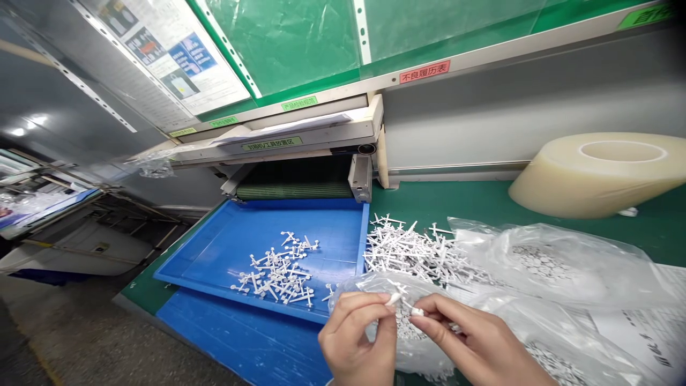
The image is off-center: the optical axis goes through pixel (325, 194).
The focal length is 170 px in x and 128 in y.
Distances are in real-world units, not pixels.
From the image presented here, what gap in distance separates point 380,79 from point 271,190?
1.391ft

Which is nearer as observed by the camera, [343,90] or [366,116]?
[366,116]

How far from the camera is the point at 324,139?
0.280 meters

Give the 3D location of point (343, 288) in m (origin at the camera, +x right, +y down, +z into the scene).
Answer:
(0.027, 0.192, 0.260)

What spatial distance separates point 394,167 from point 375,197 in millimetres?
141

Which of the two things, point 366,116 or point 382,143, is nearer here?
point 366,116

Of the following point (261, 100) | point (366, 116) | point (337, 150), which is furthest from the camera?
point (261, 100)

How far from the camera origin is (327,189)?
0.460 m

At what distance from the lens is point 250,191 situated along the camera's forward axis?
548mm

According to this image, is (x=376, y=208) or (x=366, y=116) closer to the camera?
(x=366, y=116)

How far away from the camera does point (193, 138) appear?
63.9 centimetres

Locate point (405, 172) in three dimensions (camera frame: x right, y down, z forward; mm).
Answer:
(283, -106, 602)

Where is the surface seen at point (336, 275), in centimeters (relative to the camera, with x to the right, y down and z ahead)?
(2.5, 25.3, 39.9)

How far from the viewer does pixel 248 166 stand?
604 millimetres

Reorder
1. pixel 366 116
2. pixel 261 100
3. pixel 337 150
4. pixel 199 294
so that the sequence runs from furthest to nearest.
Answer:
pixel 199 294 → pixel 261 100 → pixel 337 150 → pixel 366 116

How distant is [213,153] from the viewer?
0.398 meters

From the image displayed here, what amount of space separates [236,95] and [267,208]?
0.467m

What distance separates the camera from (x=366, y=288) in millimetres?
249

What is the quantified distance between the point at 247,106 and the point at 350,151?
0.325 m

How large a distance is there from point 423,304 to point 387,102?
50.9 centimetres

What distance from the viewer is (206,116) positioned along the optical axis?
0.481 metres

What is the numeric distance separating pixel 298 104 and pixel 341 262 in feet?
1.650

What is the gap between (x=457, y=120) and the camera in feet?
1.418
